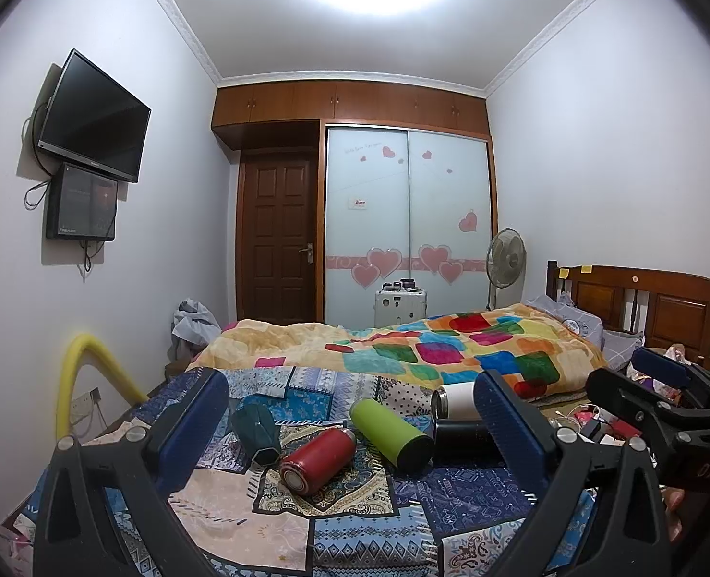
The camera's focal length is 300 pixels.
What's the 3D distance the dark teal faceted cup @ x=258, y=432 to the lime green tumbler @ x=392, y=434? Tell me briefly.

roughly 0.20 m

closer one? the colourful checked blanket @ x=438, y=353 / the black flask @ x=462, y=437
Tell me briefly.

The black flask is the nearer one.

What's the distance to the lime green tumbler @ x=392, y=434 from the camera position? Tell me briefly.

0.39 m or so.

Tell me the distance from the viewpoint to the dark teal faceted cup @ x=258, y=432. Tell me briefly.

Its depth is about 0.39 m.

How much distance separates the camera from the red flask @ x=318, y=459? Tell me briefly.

0.34 m or so.

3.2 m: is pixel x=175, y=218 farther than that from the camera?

No

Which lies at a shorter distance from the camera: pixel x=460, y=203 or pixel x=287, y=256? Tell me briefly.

pixel x=460, y=203

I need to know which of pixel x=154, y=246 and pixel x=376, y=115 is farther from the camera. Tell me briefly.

Pixel x=376, y=115, I'd say.

